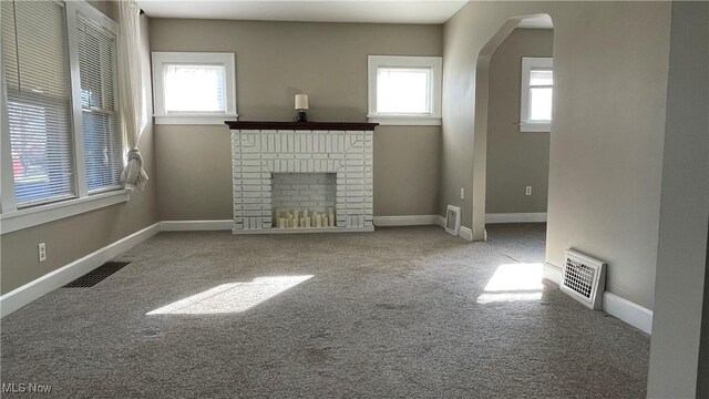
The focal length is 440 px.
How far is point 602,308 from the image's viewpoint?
271 centimetres

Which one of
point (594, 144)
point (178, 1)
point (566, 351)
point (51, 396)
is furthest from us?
point (178, 1)

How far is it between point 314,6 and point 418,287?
335 cm

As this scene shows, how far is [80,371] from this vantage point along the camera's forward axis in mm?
1947

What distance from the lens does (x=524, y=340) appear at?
2.25 m

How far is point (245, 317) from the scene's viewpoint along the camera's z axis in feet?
8.51

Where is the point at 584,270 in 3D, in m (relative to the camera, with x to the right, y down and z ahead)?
(1.49, 0.46, 2.84)

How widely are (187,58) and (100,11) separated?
4.60ft

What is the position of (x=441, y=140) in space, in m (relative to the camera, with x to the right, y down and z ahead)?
(1.15, -0.78, 5.77)

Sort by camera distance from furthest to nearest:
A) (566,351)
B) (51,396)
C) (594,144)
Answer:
(594,144) > (566,351) > (51,396)

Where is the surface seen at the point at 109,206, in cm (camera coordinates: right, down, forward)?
(-228, 7, 405)

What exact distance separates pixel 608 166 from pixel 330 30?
3.87 metres

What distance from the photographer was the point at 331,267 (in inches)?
147

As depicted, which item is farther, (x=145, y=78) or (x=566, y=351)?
(x=145, y=78)

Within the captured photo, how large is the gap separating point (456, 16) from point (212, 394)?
4767 millimetres

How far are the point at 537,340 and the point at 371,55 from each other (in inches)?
167

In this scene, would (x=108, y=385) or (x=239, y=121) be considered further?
(x=239, y=121)

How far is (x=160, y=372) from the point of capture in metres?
1.94

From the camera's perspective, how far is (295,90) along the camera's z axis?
5.49 metres

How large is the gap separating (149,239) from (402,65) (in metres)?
3.72

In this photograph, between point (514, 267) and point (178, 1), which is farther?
point (178, 1)

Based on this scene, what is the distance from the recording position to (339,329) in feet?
7.92

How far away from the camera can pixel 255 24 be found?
5363mm
